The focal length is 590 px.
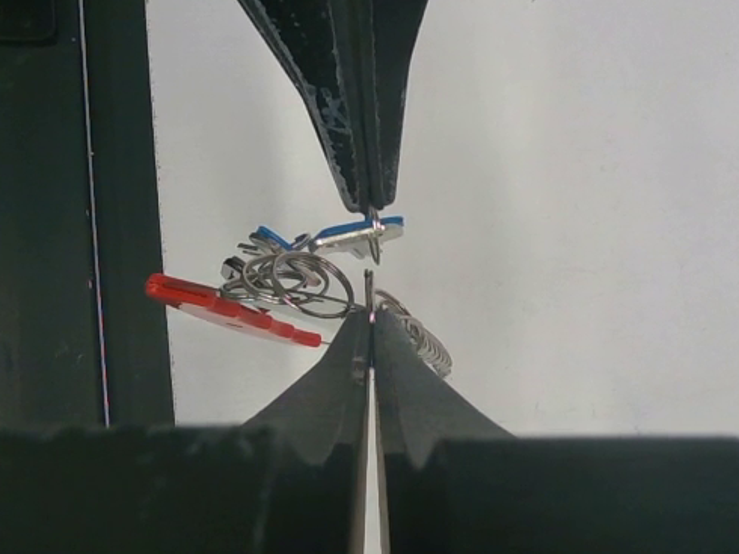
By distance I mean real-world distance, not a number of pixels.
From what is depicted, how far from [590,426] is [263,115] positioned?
29.5 centimetres

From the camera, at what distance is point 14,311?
0.317 meters

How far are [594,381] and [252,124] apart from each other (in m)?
0.282

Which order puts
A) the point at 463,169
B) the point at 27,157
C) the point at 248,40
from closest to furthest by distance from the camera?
the point at 27,157 → the point at 248,40 → the point at 463,169

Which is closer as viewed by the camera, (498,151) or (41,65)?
(41,65)

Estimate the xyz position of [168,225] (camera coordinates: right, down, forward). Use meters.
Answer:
(-0.117, -0.030, 0.343)

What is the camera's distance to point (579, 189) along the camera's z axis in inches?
16.25

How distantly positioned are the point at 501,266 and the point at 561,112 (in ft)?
0.407

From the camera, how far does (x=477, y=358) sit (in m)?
0.380

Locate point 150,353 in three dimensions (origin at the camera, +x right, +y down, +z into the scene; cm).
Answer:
(-12.4, 4.3, 33.4)

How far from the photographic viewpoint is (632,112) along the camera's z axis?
1.414 ft

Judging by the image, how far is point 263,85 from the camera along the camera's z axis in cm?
36.5

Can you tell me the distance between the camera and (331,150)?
124 millimetres

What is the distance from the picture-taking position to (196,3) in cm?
36.1

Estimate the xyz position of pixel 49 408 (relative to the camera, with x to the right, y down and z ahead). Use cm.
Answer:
(-17.2, 7.0, 31.8)

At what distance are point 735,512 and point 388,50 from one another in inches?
3.57

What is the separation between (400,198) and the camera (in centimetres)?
38.0

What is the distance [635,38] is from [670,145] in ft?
0.285

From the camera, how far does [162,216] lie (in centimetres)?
34.2

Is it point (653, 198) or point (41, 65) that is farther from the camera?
point (653, 198)

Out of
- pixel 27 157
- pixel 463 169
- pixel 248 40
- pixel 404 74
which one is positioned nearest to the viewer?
pixel 404 74

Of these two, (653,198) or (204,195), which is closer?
(204,195)

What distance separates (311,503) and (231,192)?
0.324m
